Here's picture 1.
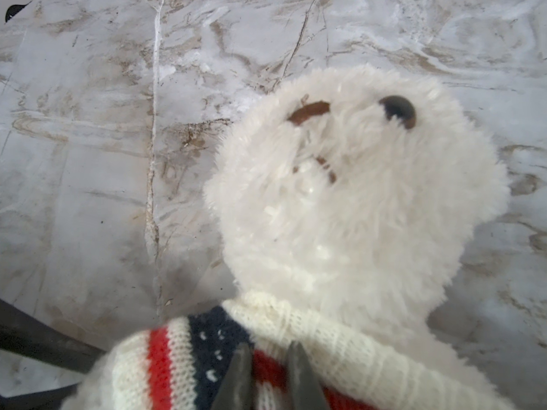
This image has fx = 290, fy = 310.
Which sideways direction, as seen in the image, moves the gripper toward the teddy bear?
Right
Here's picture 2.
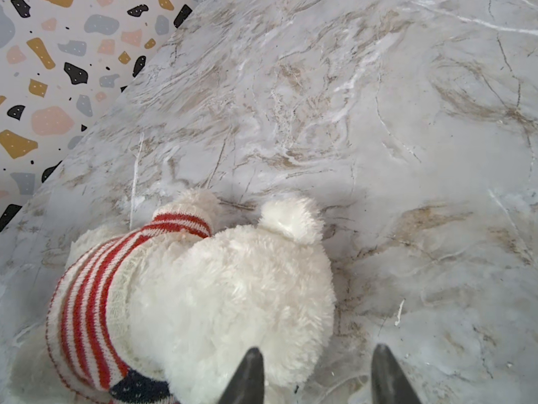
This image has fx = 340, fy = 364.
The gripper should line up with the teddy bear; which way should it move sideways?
Left
